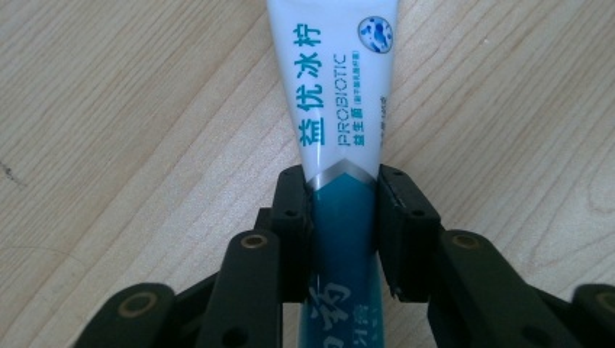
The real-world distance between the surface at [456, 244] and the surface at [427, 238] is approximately 6mm.
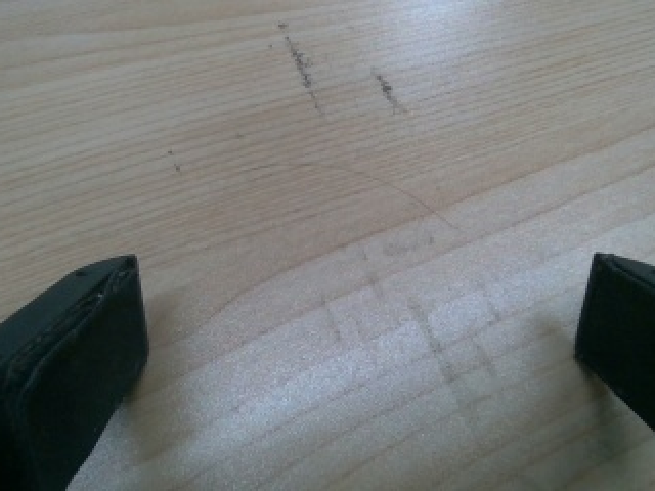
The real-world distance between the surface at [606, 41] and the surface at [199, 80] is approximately 126mm.
